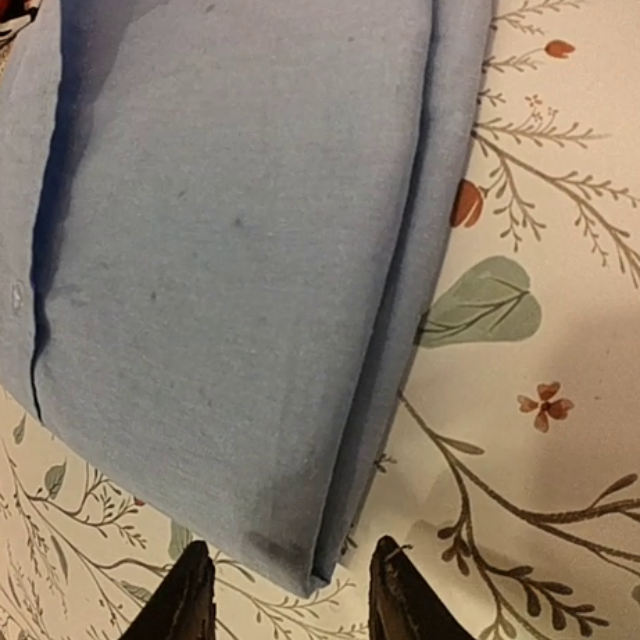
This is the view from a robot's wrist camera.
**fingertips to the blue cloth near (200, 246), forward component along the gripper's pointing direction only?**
2.3 in.

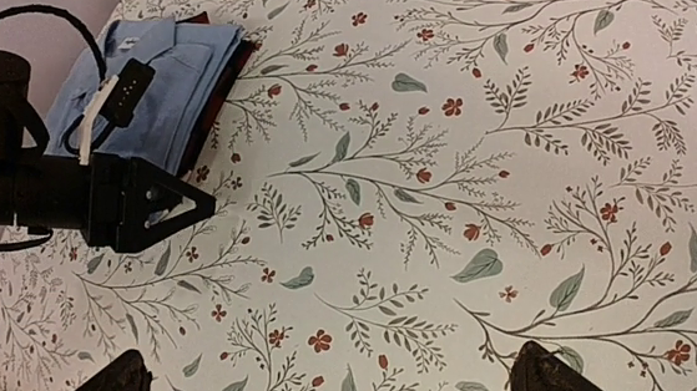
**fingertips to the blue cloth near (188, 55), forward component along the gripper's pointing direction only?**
15.2 in.

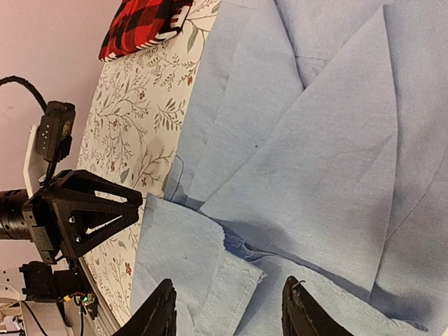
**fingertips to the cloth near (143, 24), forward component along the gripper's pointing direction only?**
11.0 in.

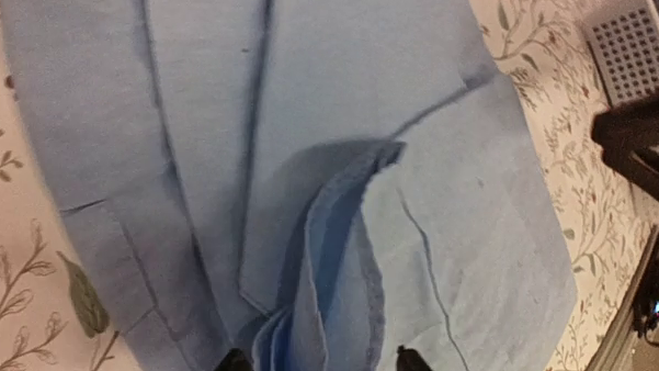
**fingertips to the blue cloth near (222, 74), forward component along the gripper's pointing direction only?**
3.4 in.

